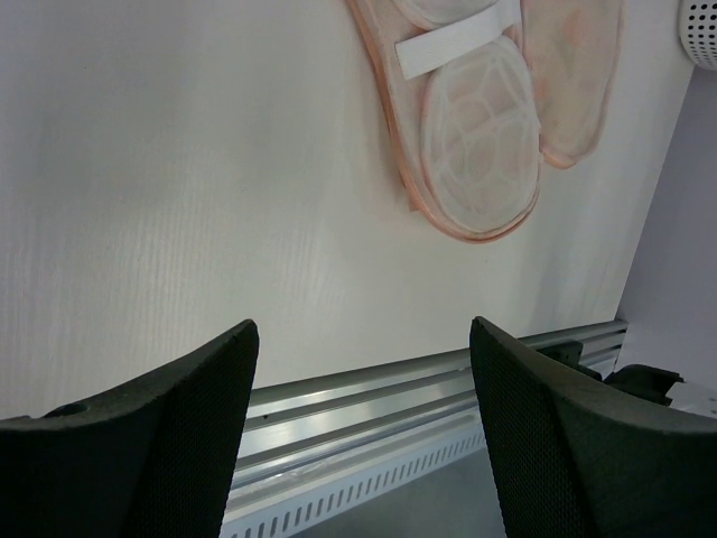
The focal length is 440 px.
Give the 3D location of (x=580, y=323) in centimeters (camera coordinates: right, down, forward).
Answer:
(31.6, 7.7, 63.8)

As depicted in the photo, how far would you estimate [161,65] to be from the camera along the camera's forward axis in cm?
20.2

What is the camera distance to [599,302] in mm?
661

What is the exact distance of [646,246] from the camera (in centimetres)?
74.2

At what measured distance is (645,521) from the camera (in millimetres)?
59

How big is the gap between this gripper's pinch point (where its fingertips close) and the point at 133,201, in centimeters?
13.7

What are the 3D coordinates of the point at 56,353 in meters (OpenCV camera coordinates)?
(-0.148, 0.040, 0.209)

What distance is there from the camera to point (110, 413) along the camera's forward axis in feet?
0.235

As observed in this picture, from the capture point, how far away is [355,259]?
0.316 meters

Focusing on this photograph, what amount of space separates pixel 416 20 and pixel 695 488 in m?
0.286

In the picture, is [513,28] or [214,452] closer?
[214,452]

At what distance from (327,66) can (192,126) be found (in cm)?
8.9

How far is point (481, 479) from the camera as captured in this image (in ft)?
1.849

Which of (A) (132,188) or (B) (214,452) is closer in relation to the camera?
(B) (214,452)

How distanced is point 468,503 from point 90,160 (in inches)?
22.31

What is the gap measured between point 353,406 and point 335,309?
3.70 inches

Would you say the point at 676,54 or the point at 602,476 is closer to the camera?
the point at 602,476

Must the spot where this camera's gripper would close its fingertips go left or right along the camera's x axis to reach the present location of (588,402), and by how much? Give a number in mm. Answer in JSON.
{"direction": "right", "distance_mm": 41}

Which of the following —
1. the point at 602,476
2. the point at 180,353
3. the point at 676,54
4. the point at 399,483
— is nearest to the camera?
the point at 602,476

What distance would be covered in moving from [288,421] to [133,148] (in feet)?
0.684

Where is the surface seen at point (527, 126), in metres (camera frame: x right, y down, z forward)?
(0.140, -0.125, 0.376)

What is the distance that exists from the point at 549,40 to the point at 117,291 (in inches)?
15.22

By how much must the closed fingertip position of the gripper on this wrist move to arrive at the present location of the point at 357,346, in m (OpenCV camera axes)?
(-0.004, 0.041, 0.194)

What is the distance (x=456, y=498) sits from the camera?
53.2 cm

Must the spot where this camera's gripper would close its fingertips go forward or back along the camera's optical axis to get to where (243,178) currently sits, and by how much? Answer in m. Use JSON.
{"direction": "forward", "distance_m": 0.094}

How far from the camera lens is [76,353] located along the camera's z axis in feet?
0.702

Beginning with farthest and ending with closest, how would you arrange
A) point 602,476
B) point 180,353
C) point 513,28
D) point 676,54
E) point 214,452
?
point 676,54 > point 513,28 > point 180,353 > point 214,452 > point 602,476
